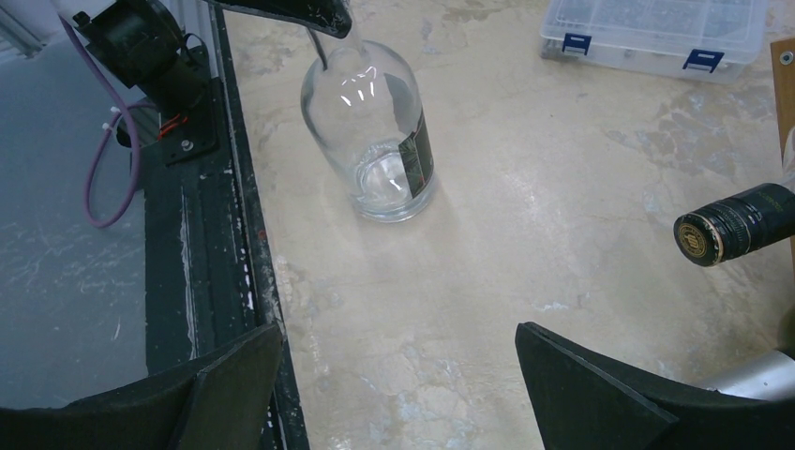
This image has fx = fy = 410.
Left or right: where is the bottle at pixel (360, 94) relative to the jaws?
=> Left
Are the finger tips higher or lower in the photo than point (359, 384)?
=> Higher
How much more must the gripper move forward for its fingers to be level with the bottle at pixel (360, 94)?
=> 0.185 m
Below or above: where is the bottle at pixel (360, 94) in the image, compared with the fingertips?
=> Above
